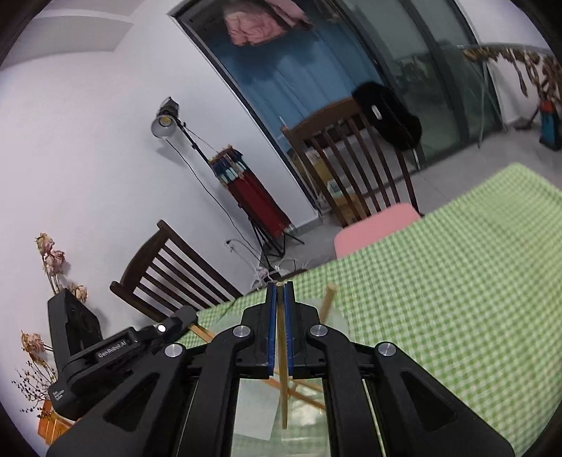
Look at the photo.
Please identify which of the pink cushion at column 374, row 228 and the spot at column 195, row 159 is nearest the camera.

The pink cushion at column 374, row 228

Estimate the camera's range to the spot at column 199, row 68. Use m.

1.219 meters

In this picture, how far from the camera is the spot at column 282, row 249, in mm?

1881 millimeters

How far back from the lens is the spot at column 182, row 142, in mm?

1388 millimeters

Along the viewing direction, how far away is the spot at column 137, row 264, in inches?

27.7 inches

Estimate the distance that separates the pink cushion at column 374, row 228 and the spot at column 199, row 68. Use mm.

1586 millimeters

